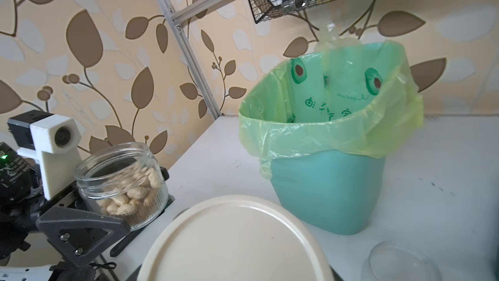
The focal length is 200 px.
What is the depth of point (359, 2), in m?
0.466
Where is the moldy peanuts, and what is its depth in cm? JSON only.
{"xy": [131, 194], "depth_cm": 19.8}
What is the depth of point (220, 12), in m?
0.682
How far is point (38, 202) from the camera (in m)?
0.254
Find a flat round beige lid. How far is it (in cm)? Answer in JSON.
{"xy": [234, 271], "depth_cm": 8.6}
